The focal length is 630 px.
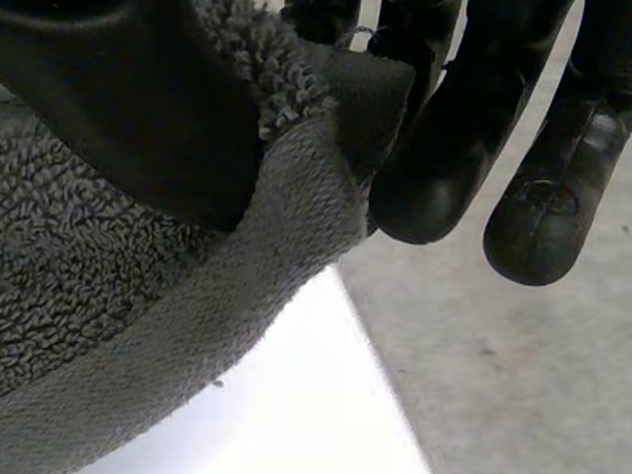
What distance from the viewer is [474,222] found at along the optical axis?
58.5 centimetres

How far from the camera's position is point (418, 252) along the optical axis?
2.011ft

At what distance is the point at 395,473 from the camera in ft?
1.843

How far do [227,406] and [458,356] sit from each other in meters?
0.267

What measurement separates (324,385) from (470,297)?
165mm

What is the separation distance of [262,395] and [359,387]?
148mm

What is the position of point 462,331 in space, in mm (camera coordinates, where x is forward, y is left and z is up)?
(600, -141, -91)

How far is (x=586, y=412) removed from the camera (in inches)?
21.69

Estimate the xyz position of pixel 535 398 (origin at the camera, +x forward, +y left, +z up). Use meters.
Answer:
(0.572, -0.205, -0.151)

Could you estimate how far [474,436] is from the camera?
0.602m

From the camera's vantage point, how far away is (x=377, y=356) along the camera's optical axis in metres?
0.642

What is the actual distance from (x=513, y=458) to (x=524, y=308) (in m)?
0.149

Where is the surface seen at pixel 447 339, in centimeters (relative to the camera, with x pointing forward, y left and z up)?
(60.8, -12.9, -10.0)

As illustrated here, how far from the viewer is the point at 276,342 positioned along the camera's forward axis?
0.516m

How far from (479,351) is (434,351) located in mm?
45

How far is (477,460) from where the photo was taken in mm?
603

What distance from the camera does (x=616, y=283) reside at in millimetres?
531
